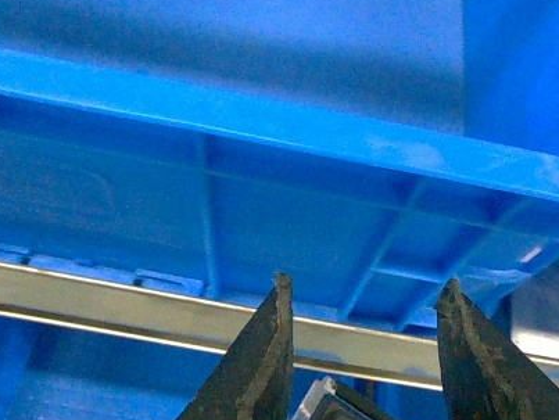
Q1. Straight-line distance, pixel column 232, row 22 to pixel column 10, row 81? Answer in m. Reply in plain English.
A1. Straight-line distance, pixel column 232, row 22 to pixel column 10, row 81: 0.269 metres.

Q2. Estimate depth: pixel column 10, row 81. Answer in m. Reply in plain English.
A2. From the lens, pixel column 10, row 81 is about 0.146 metres away.

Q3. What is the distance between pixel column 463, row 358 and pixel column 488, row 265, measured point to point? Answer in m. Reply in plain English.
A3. Straight-line distance, pixel column 463, row 358 to pixel column 488, row 265: 0.136 metres.

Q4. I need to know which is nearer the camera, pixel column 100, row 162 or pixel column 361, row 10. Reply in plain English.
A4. Of pixel column 100, row 162 and pixel column 361, row 10, the lower depth value goes to pixel column 100, row 162.

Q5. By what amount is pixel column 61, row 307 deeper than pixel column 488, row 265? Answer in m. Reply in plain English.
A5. Pixel column 61, row 307 is more remote from the camera than pixel column 488, row 265 by 0.096 metres.

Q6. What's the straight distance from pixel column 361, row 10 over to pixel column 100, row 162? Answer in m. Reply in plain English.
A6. The Euclidean distance from pixel column 361, row 10 to pixel column 100, row 162 measures 0.287 metres.

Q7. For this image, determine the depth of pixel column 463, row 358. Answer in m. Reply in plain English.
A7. The z-distance from the camera to pixel column 463, row 358 is 0.083 metres.

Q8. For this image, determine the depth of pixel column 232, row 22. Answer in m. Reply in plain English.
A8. Measured from the camera, pixel column 232, row 22 is 0.393 metres away.

